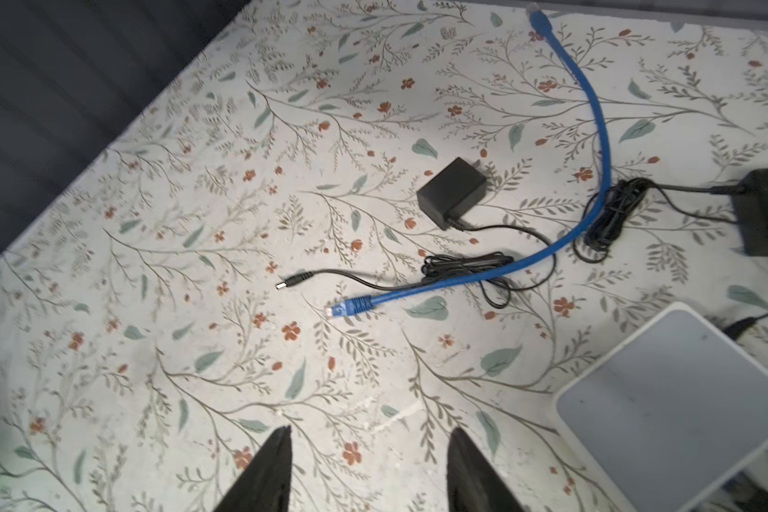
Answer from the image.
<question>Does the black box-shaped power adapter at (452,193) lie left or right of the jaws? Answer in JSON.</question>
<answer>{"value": "right"}</answer>
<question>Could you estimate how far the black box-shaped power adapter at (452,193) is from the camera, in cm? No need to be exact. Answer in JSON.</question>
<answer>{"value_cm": 26}</answer>
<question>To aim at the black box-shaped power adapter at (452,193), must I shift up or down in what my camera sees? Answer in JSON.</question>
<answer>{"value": "up"}</answer>
